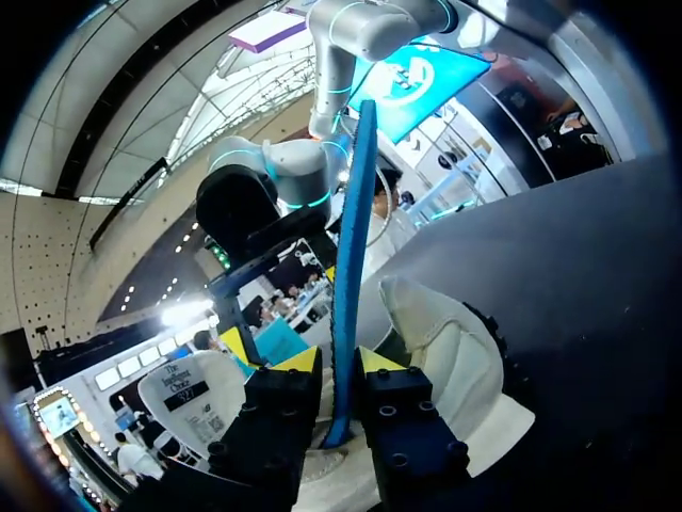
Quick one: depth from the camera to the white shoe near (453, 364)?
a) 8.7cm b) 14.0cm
a) 8.7cm
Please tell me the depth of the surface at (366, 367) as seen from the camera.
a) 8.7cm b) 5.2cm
a) 8.7cm
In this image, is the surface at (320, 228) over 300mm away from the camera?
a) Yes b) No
b) No
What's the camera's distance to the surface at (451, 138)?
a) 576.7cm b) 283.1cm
b) 283.1cm
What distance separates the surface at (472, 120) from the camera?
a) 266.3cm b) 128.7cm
b) 128.7cm
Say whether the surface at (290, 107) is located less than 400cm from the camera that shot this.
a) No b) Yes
a) No
